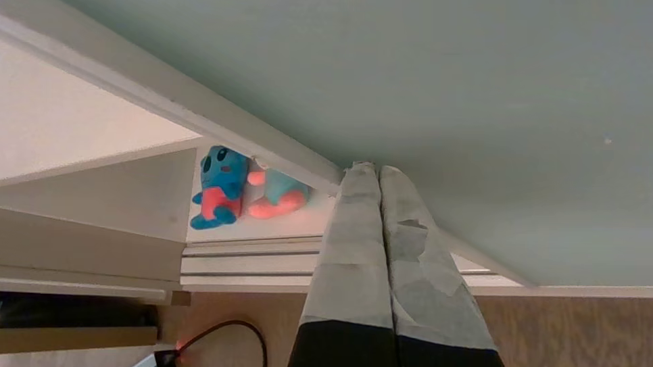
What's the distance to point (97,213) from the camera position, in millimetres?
Approx. 827 millimetres.
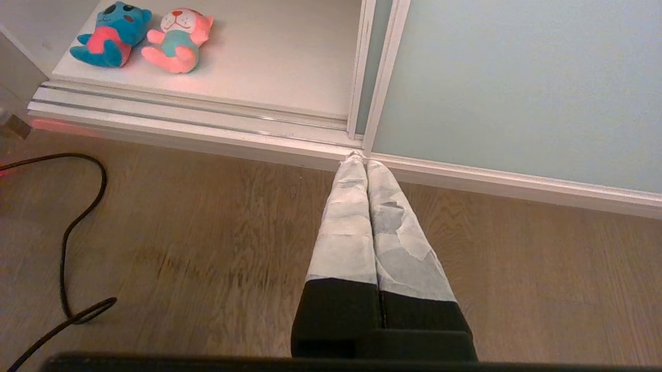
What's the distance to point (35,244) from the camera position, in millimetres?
Approx. 704 millimetres.
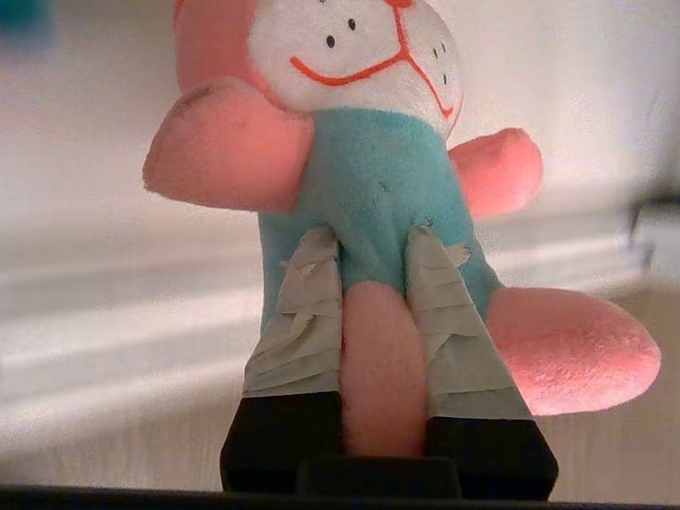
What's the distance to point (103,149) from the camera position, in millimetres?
Approx. 239 millimetres.
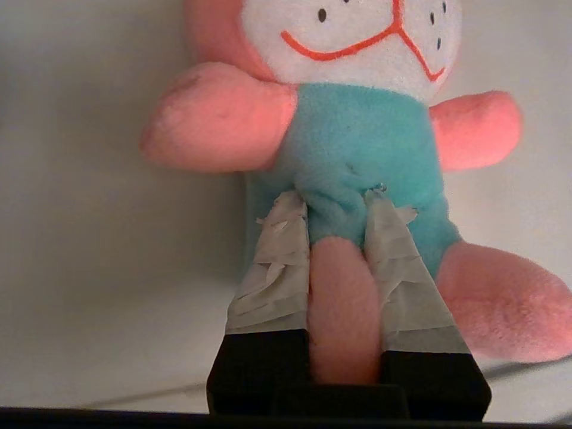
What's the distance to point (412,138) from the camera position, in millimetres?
Approx. 154 millimetres.
